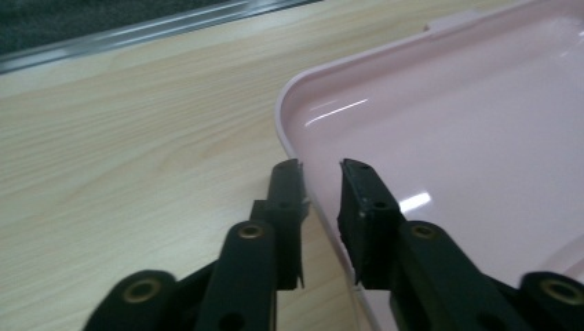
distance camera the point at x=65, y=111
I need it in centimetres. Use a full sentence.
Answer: The point at x=65, y=111 is at a depth of 22.6 cm.
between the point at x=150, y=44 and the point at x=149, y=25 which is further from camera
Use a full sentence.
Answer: Checking the point at x=150, y=44 against the point at x=149, y=25, the farther from the camera turns out to be the point at x=149, y=25.
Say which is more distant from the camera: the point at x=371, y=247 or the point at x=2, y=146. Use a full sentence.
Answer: Between the point at x=2, y=146 and the point at x=371, y=247, the one that lies farther from the camera is the point at x=2, y=146.
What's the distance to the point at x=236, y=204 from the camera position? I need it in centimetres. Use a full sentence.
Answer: Along the camera's viewing axis, the point at x=236, y=204 is 21.9 cm out.
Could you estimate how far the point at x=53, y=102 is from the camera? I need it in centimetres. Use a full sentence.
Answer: The distance from the camera to the point at x=53, y=102 is 22.7 cm.
